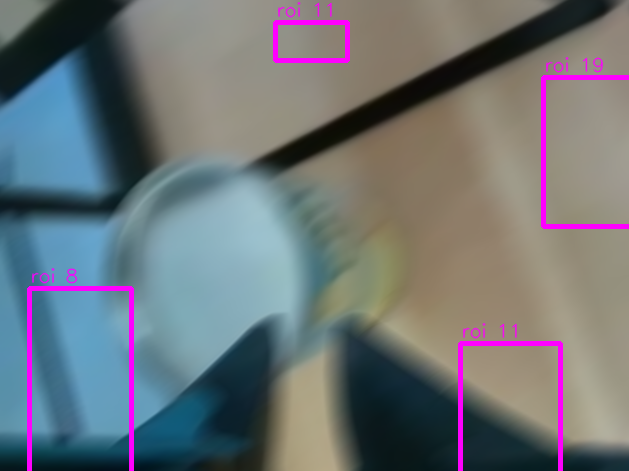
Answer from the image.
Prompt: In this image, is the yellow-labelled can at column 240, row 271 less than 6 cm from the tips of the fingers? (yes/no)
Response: yes

